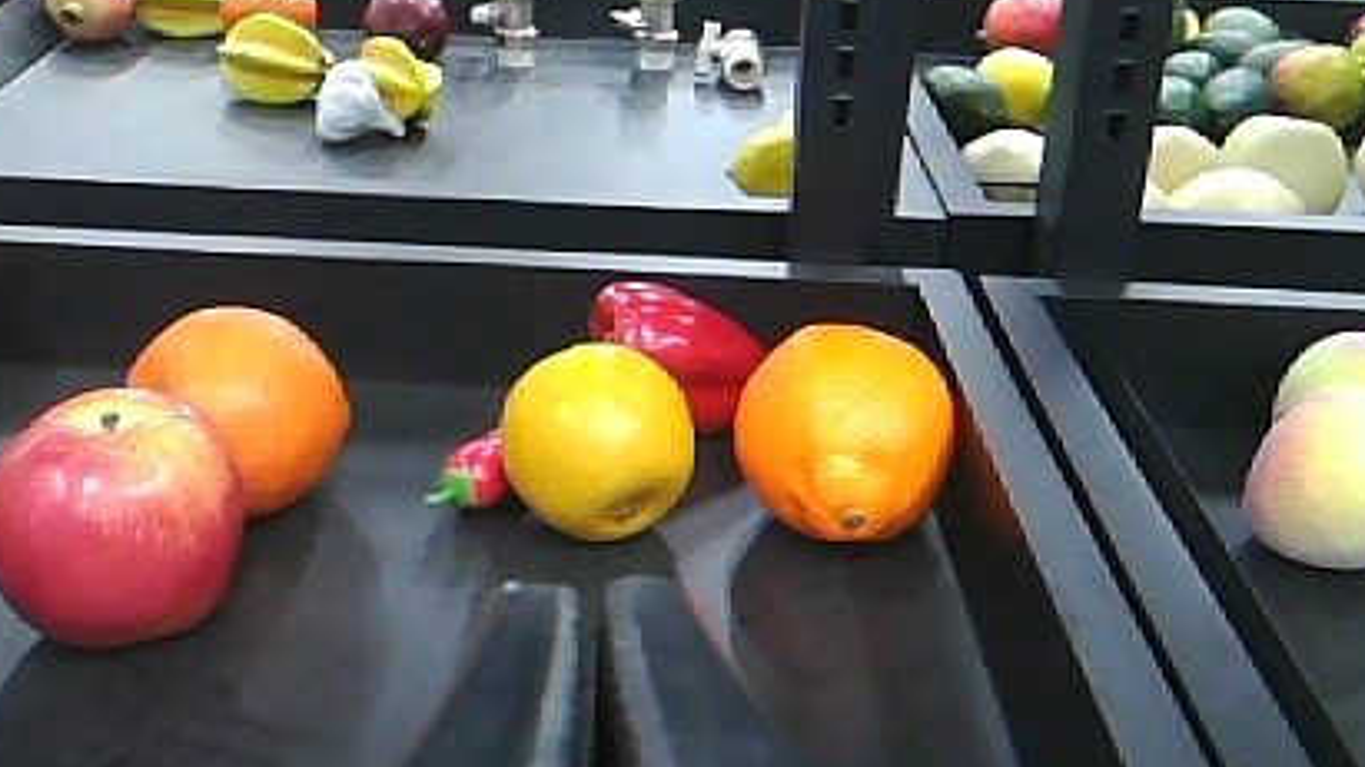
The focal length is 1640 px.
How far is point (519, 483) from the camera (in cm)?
69.8
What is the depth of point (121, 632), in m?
0.603
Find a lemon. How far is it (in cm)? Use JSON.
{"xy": [599, 446], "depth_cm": 67.5}
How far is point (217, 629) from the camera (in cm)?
64.0
